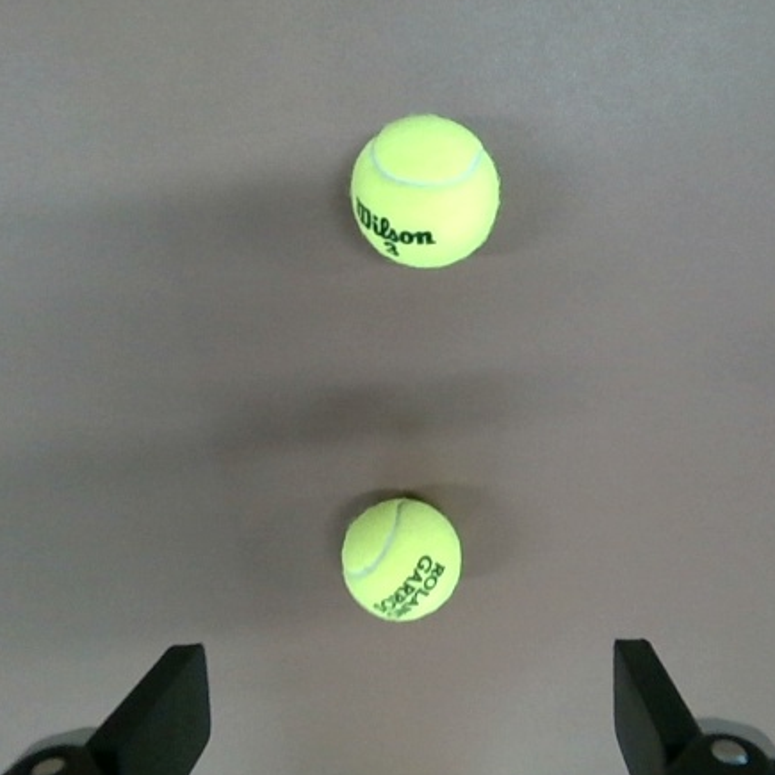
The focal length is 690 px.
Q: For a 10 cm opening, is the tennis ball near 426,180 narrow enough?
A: yes
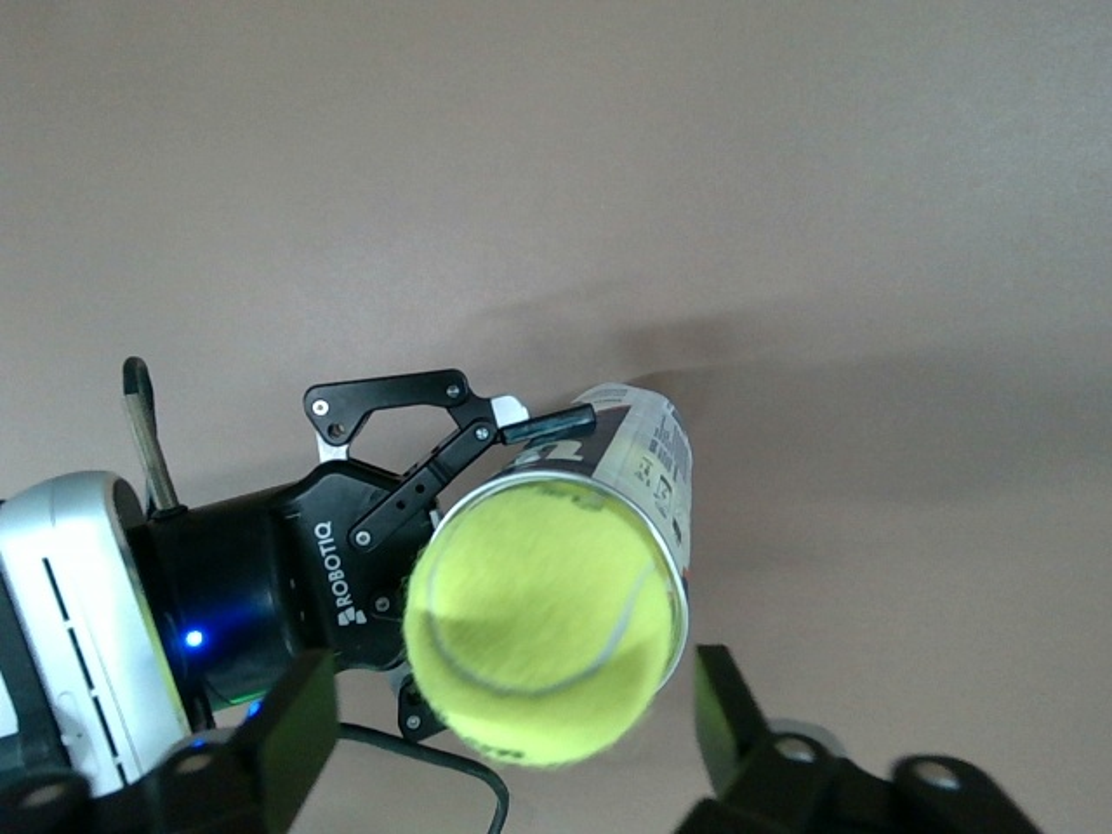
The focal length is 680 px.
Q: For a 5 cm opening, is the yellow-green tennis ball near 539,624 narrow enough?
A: no
